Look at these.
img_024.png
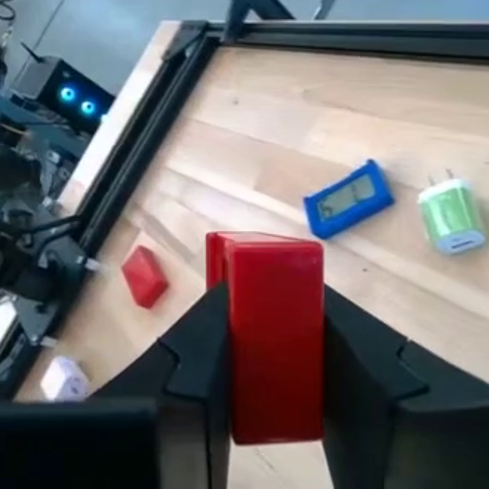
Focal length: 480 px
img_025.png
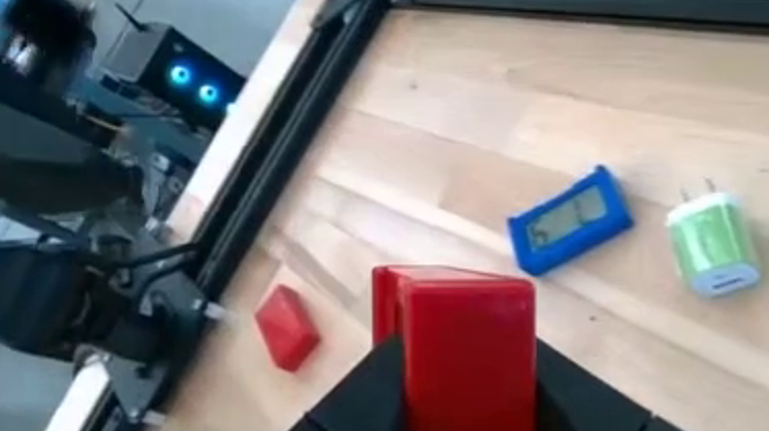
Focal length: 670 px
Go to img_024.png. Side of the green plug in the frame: right.
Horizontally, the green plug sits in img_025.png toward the right.
